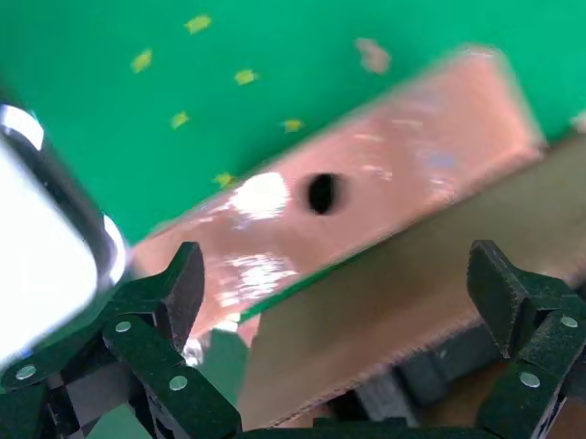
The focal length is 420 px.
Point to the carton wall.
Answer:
(438, 283)

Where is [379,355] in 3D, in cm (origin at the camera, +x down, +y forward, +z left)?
(8.8, 26.7, -5.6)

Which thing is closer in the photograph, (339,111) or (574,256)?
(574,256)

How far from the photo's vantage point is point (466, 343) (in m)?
0.434

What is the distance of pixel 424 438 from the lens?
0.219ft

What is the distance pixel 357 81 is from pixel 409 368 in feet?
0.975

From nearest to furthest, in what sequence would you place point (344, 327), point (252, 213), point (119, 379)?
1. point (119, 379)
2. point (252, 213)
3. point (344, 327)

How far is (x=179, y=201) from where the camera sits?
0.414 m

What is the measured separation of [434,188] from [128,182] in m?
0.320

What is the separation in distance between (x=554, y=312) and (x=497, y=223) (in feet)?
0.805

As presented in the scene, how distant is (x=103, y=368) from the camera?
9.4cm

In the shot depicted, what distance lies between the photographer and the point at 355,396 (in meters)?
0.433

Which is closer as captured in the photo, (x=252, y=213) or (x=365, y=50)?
(x=252, y=213)

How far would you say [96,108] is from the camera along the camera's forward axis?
39.5cm

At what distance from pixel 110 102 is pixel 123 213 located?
10.5cm

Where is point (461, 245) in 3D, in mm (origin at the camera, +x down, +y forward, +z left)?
(21, 325, -133)

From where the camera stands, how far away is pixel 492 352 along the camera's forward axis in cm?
43.9

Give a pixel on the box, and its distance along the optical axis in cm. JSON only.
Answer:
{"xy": [381, 177], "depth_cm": 17.8}

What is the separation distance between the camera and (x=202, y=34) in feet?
1.220
